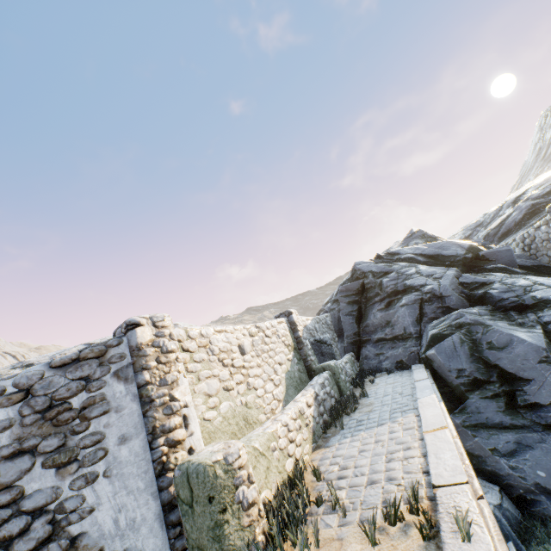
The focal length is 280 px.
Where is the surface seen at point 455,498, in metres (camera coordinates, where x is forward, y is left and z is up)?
(2.70, -1.77, -2.18)

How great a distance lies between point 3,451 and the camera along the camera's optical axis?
11.2ft

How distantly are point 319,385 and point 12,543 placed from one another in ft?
19.2

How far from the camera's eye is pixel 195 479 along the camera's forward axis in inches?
118

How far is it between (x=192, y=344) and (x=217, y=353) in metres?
0.69

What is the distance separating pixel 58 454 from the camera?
3.47m

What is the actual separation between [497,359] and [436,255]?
17.0 feet

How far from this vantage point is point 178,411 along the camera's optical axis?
3932mm

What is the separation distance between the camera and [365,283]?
12.3 metres

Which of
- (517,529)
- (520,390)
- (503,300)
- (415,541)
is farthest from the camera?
(503,300)

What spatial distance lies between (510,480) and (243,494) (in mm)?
6847

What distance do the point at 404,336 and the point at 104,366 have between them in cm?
923

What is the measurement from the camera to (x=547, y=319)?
24.0 ft

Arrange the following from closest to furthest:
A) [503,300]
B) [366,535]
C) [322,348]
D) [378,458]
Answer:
1. [366,535]
2. [378,458]
3. [503,300]
4. [322,348]

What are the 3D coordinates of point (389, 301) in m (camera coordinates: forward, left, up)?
(10.65, -4.41, -1.01)

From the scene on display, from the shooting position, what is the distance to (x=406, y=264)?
11492 millimetres

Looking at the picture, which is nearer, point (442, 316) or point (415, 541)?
point (415, 541)

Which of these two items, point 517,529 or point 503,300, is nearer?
point 517,529

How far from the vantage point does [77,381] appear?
374 centimetres

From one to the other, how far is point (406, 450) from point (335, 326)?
1027 centimetres

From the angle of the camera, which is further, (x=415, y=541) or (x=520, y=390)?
(x=520, y=390)

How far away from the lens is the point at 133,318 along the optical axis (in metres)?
4.07

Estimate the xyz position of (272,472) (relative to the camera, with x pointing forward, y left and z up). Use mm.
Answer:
(4062, 44, -2901)
